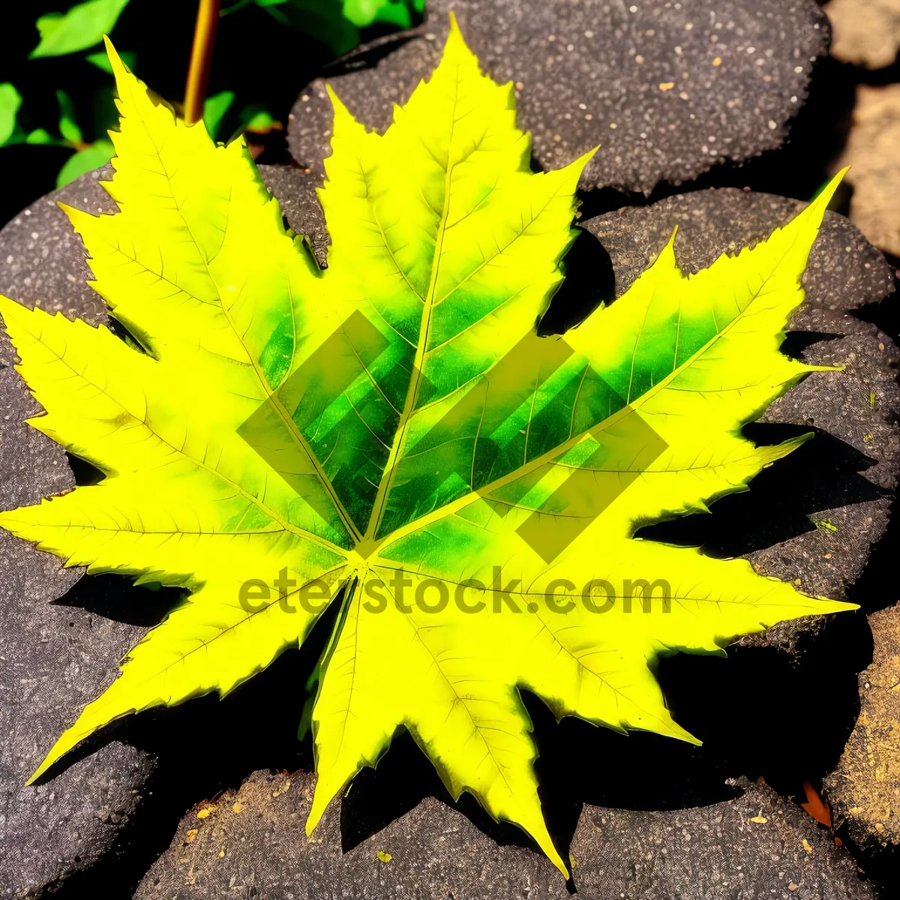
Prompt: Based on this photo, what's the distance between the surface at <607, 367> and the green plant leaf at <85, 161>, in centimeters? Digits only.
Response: 15.1

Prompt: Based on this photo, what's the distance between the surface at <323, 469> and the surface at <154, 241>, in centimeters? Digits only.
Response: 4.8

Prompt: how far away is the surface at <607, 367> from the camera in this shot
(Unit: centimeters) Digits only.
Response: 18.9

